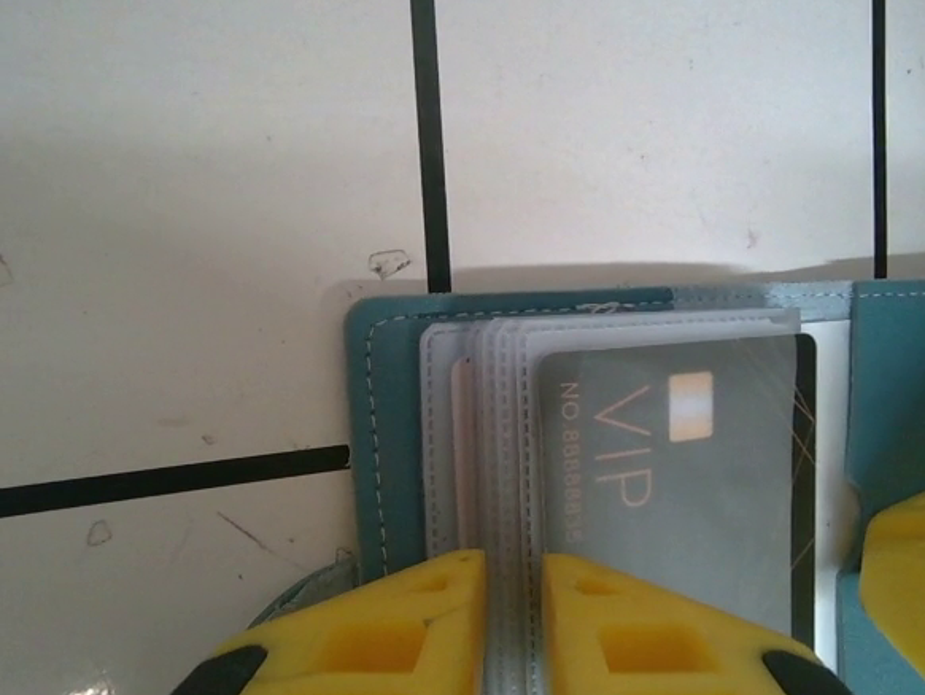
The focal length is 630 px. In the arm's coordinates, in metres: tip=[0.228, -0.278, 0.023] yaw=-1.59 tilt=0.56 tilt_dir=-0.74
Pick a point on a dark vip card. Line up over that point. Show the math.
Dark vip card: pixel (684, 477)
Going straight down, the gripper lands at: (513, 580)
Error right in the image ≈ 0.029 m
Error up in the image ≈ 0.014 m
Image right, in the arm's axes = (cos(yaw), sin(yaw)) = (cos(-1.59), sin(-1.59)) = (-0.019, -1.000)
Image up, in the arm's axes = (-sin(yaw), cos(yaw)) = (1.000, -0.019)
Move = error right × image right + error up × image up = 0.029 × (-0.019, -1.000) + 0.014 × (1.000, -0.019) = (0.013, -0.029) m
New position = tip + move = (0.228, -0.278) + (0.013, -0.029) = (0.241, -0.307) m
Length of the move = √(0.013² + (-0.029)²) = 0.032 m
Already lined up (within 0.02 m)? 0.032 ≥ 0.02, so no
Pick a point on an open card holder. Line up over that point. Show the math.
Open card holder: pixel (385, 430)
Going straight down, the gripper lands at: (513, 580)
Error right in the image ≈ -0.016 m
Error up in the image ≈ 0.022 m
Image right, in the arm's axes = (cos(yaw), sin(yaw)) = (cos(-1.59), sin(-1.59)) = (-0.019, -1.000)
Image up, in the arm's axes = (-sin(yaw), cos(yaw)) = (1.000, -0.019)
Move = error right × image right + error up × image up = -0.016 × (-0.019, -1.000) + 0.022 × (1.000, -0.019) = (0.022, 0.016) m
New position = tip + move = (0.228, -0.278) + (0.022, 0.016) = (0.250, -0.262) m
Length of the move = √(0.022² + 0.016²) = 0.027 m
Already lined up (within 0.02 m)? 0.027 ≥ 0.02, so no
